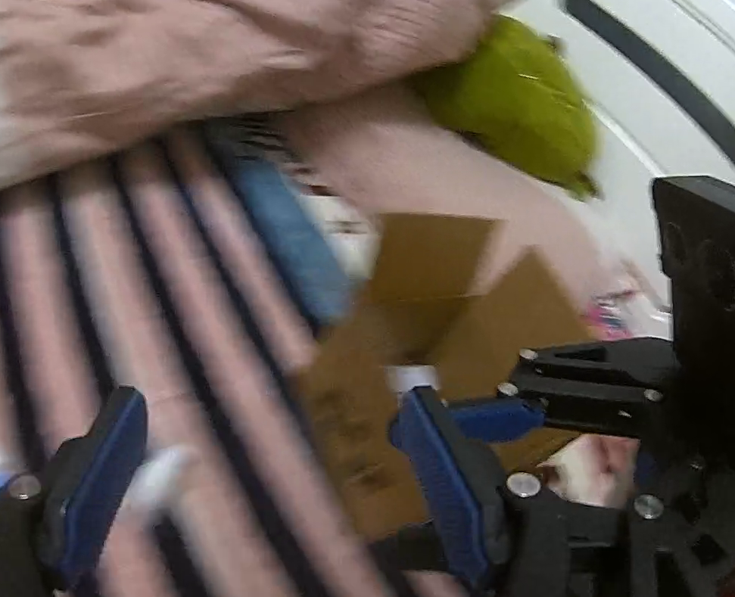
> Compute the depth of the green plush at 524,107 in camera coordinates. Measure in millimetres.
628 mm
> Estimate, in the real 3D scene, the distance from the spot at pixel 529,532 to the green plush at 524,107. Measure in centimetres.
67.4 cm
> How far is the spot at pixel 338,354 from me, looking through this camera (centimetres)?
32.6 cm
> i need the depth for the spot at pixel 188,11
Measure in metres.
0.387 m
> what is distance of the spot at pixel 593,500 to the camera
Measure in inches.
18.3 in
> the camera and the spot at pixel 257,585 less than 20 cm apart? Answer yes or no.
no
